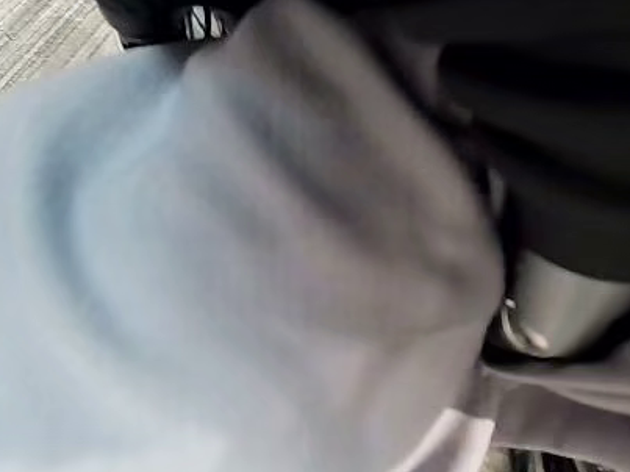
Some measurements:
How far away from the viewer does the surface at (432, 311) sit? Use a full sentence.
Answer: Measured from the camera, the surface at (432, 311) is 8 cm away.
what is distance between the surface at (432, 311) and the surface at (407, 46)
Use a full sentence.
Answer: A string stretched from the surface at (432, 311) to the surface at (407, 46) would measure 4 cm.
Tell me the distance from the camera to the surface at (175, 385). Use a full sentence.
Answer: The distance from the camera to the surface at (175, 385) is 8 cm.
